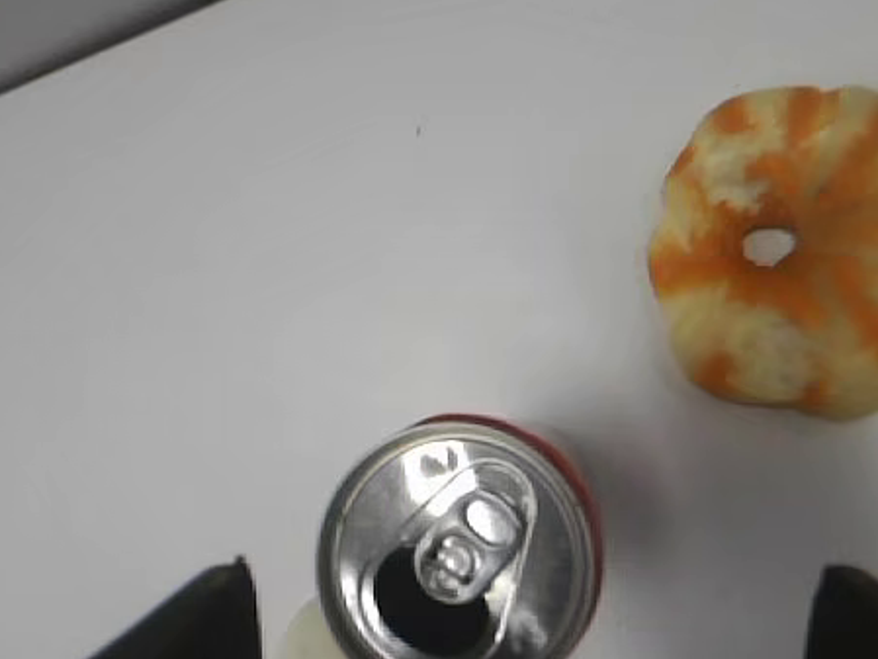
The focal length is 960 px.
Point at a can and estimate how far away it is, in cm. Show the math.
Pixel: (460, 538)
Opposite edges: (317, 563), (601, 563)
Size in pixels = 601 - 317 = 284 px
Actual size ≈ 5.5 cm
Depth = focal length · actual size / size in pixels = 960 · 5.5 / 284 = 18.6 cm
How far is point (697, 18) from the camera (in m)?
0.335
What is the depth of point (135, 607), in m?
0.332
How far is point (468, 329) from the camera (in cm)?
33.2
